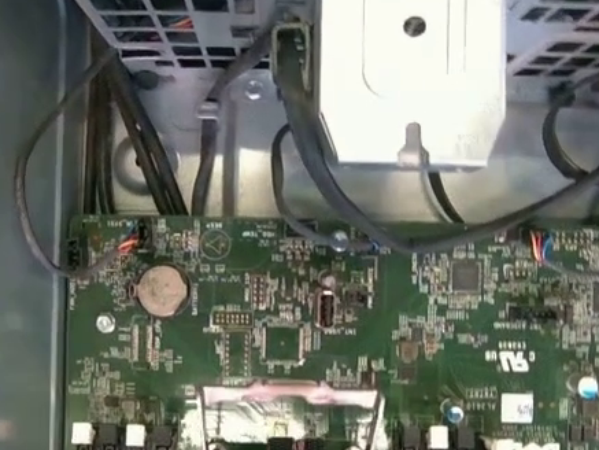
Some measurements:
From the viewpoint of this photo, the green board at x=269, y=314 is 22.0cm away.
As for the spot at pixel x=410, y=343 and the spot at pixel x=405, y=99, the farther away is the spot at pixel x=410, y=343.
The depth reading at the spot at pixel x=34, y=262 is 19.1cm.
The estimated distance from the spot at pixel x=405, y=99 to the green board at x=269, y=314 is 11.0cm.
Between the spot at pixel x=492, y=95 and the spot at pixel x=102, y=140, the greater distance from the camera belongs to the spot at pixel x=102, y=140.
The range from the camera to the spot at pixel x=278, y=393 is 21.6cm.
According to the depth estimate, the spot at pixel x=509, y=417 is 22.2cm from the camera.
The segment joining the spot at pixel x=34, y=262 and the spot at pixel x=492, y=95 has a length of 16.0cm.
